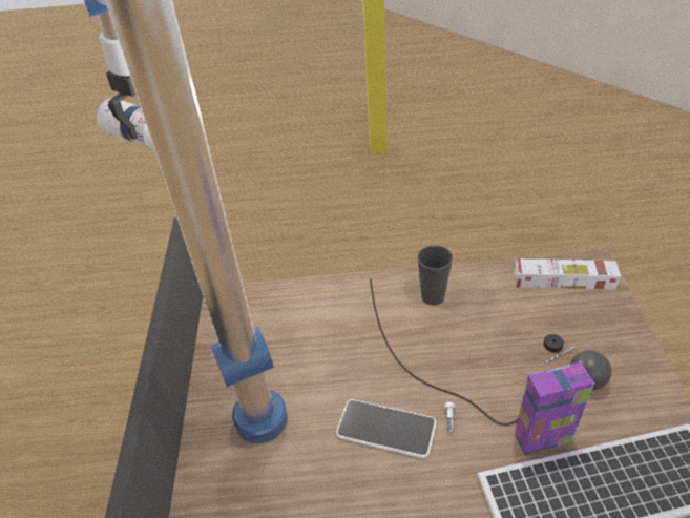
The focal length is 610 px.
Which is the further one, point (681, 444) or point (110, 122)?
point (110, 122)

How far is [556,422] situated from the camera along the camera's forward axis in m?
0.91

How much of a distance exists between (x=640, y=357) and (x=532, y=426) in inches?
12.46

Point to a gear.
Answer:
[552,343]

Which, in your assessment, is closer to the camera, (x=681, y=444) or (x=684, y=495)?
(x=684, y=495)

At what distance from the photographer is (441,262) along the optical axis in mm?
1185

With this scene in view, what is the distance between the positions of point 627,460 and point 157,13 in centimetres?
88.7

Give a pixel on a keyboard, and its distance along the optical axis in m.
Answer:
(603,491), 0.890 m

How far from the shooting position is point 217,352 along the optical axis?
2.895 ft

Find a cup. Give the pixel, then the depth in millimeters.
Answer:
(434, 276), 1138 millimeters

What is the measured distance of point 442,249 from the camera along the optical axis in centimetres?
116.6

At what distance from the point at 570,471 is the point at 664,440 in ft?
0.54

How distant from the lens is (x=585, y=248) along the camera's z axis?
252.8 cm

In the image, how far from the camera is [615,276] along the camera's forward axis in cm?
117.8

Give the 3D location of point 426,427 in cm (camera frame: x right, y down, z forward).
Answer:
(13.6, 27.9, 99.9)

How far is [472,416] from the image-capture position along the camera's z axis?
1.02 metres

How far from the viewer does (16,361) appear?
2.29 metres

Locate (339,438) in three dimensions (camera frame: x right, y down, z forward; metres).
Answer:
(-0.009, 0.299, 1.004)

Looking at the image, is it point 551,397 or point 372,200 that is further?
point 372,200

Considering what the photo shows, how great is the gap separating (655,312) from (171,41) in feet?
7.22
